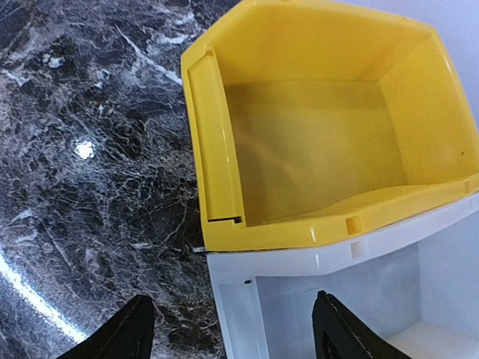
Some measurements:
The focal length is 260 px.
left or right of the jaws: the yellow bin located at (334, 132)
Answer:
Right
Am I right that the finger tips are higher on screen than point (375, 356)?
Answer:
Yes
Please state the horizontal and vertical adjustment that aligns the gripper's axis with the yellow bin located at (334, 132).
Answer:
8 centimetres to the right; 4 centimetres up
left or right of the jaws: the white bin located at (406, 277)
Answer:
Right
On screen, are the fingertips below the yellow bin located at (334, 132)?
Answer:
Yes
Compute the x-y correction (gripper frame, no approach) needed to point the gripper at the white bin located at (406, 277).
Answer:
15 centimetres to the right; 6 centimetres down
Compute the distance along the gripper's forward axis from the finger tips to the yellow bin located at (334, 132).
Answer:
About 12 centimetres
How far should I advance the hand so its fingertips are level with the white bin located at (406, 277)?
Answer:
About 6 centimetres
